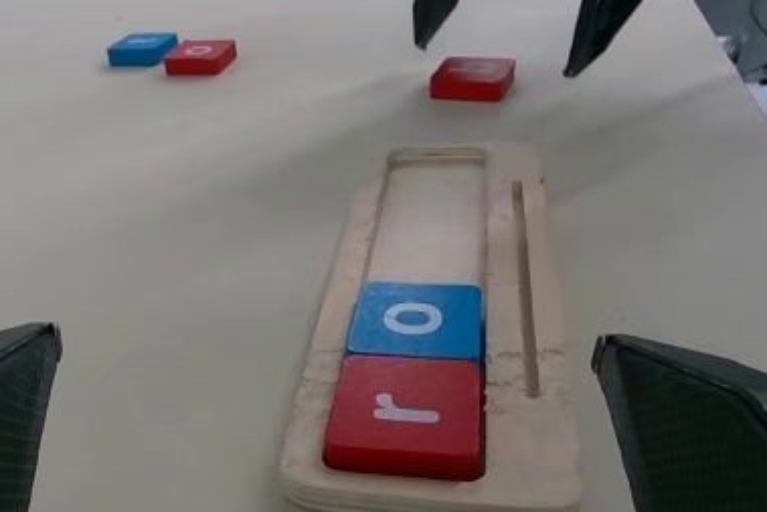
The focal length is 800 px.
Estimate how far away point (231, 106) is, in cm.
37.0
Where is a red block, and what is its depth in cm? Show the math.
Location: (405, 413)
Edges: (330, 414), (481, 422)
Apparent span = sqrt((481 - 330)^2 + (422 - 414)^2) = 151 px
True span: about 3.2 cm
Depth = focal length * true span / apparent span = 800 * 3.2 / 151 = 17.0 cm
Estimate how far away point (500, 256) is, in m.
0.222
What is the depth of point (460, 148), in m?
0.285
